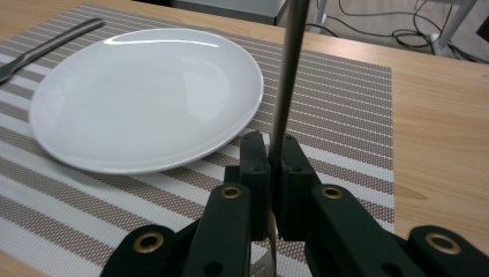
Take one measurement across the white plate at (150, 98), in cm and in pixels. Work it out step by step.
True size ≈ 19.3 cm
Edge pixels: (31, 124), (262, 78)
Size in the image = √((262 - 31)² + (124 - 78)²) = 236 px
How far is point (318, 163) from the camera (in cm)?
19.6
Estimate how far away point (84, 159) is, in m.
0.173
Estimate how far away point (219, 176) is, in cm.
18.6
